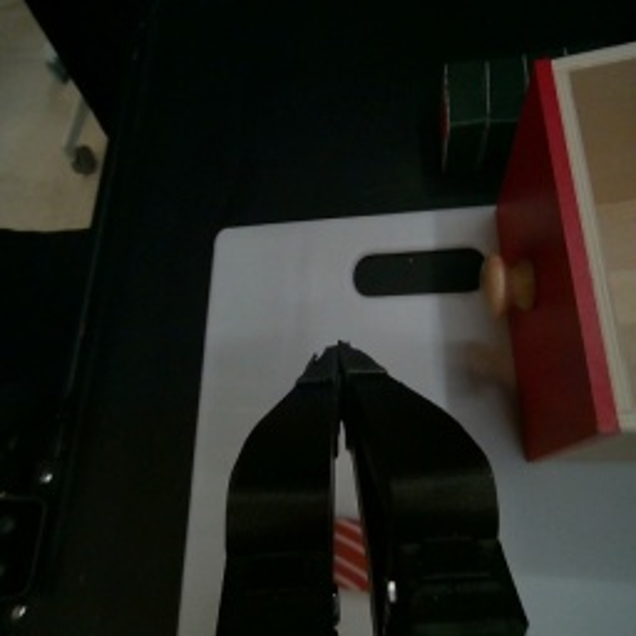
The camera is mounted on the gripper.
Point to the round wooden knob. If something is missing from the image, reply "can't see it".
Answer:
(510, 284)
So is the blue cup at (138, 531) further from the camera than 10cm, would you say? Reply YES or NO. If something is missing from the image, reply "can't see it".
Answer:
can't see it
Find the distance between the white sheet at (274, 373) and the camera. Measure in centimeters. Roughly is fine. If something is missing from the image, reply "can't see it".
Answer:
It's roughly 26cm from the lens.
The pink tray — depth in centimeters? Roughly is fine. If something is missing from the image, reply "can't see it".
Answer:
can't see it
